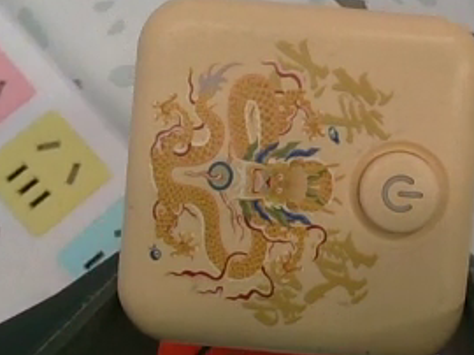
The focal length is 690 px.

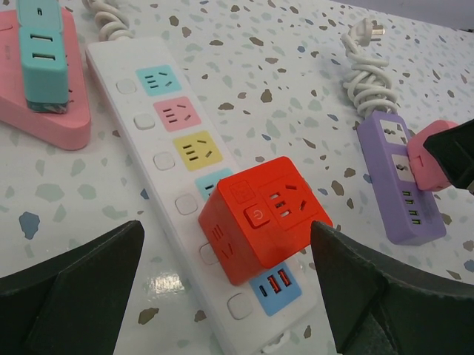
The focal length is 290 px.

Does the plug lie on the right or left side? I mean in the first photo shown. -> left
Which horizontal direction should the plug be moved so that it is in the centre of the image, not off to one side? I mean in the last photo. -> left
